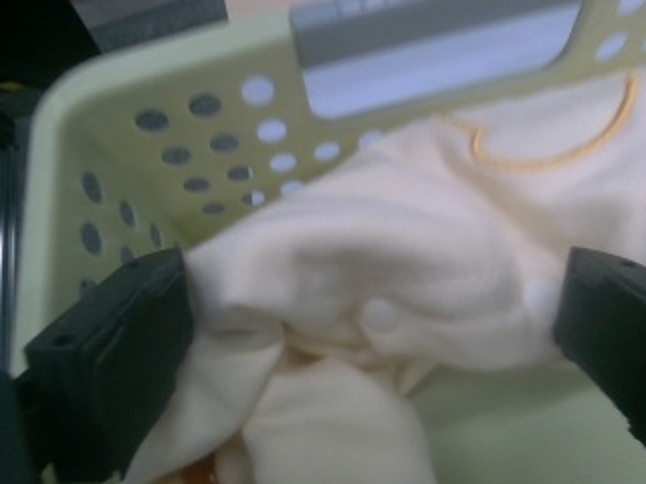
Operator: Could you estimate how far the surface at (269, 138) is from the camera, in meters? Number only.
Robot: 0.134
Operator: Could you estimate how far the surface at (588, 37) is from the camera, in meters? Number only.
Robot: 0.125
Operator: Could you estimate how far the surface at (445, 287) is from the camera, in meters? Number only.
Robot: 0.084
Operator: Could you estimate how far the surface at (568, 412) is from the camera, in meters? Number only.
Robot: 0.138
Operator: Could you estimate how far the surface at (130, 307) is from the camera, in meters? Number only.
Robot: 0.070
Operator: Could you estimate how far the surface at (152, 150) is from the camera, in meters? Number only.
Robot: 0.126
